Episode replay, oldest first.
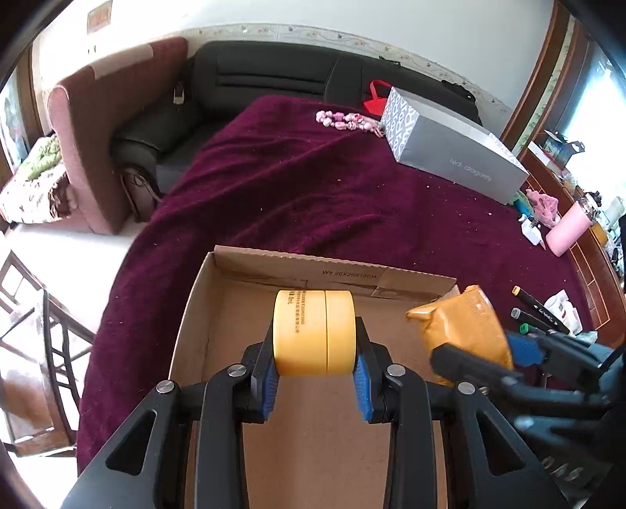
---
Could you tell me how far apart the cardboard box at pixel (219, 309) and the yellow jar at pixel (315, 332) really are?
around 9.9 cm
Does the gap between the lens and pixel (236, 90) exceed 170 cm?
no
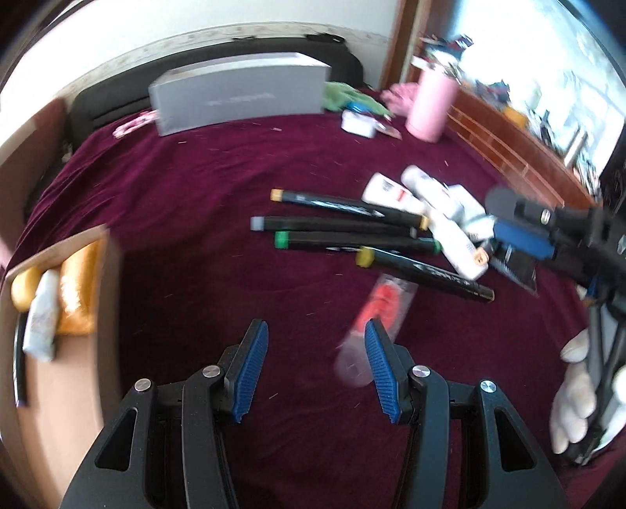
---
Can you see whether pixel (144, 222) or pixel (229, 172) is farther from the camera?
pixel (229, 172)
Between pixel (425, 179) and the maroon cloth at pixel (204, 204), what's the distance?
around 23.4 cm
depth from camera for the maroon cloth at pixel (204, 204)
around 21.3 cm
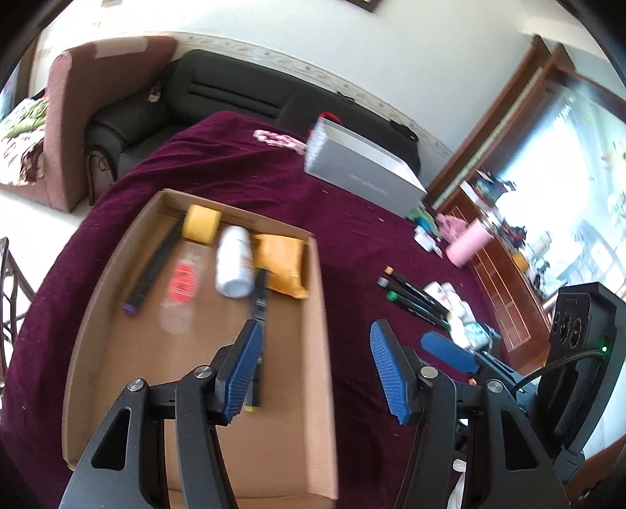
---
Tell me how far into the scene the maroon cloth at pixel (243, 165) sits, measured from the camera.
around 38.9 cm
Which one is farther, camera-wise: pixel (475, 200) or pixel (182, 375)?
pixel (475, 200)
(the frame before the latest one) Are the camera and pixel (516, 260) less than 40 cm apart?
yes
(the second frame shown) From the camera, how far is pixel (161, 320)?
around 14.6 cm
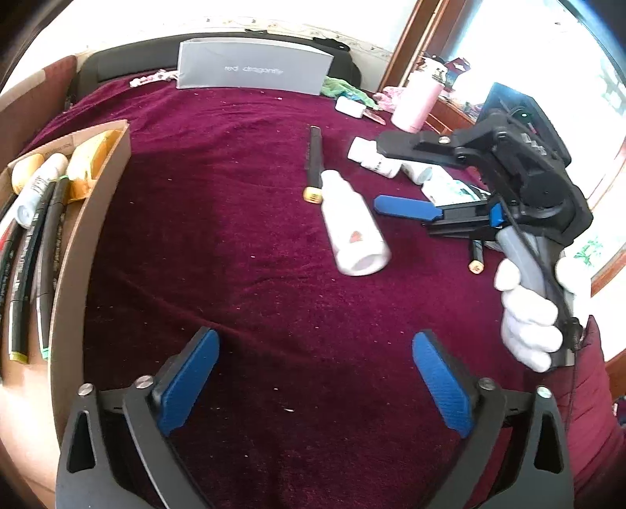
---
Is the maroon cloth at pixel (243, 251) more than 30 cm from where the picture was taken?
no
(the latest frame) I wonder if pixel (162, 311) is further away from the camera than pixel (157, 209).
no
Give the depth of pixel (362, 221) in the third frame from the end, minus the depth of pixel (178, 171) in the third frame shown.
-8.7 cm
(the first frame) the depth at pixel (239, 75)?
around 93.4 cm
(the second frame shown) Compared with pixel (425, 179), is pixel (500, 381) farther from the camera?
no
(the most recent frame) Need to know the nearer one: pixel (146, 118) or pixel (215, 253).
pixel (215, 253)
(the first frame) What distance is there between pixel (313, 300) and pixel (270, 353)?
around 2.8 cm
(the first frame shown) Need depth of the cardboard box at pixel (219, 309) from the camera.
around 16.2 cm
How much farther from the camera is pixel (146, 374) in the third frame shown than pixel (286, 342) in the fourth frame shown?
2.4 cm
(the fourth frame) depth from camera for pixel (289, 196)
around 19.1 cm
